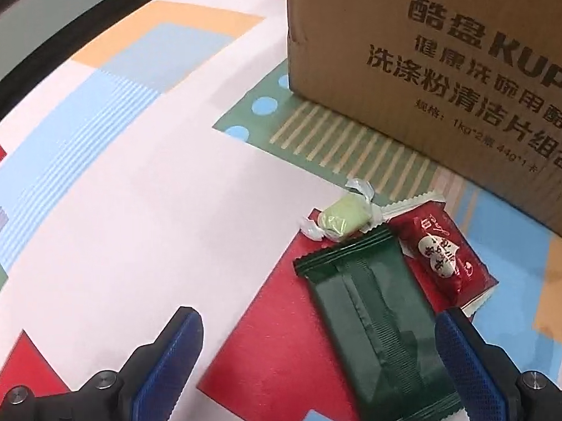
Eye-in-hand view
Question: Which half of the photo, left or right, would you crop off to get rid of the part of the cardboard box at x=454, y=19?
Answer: Right.

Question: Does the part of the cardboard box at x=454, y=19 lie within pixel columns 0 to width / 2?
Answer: No.

